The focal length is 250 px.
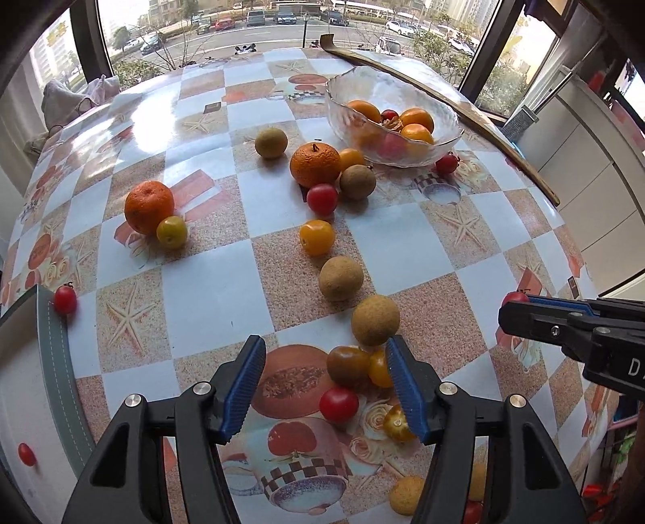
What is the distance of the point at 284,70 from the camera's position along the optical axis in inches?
10.33

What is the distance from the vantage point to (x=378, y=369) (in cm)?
12.0

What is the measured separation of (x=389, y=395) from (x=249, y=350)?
0.276ft

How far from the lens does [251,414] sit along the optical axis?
117 millimetres

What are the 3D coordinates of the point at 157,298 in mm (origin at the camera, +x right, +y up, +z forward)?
(-108, -15, 134)

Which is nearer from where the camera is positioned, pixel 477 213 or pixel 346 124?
pixel 346 124

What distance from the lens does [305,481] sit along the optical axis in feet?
0.341

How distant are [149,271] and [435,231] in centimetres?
21.1

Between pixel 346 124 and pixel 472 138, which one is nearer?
pixel 346 124

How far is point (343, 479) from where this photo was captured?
0.106m

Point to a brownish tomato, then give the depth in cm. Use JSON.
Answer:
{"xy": [347, 364], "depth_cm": 11.8}

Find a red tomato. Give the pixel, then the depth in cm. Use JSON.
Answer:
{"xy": [338, 404], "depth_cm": 11.1}

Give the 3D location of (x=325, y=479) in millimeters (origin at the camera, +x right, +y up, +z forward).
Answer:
(0, -115, 106)

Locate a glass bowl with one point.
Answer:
(443, 148)

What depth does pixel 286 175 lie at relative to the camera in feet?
0.593

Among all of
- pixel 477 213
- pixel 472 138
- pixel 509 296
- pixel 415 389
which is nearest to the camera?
pixel 415 389

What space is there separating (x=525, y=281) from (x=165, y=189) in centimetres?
30.2

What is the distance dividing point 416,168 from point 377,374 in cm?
18.1

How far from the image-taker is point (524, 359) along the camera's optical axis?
0.144 meters

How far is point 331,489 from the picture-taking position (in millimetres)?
103
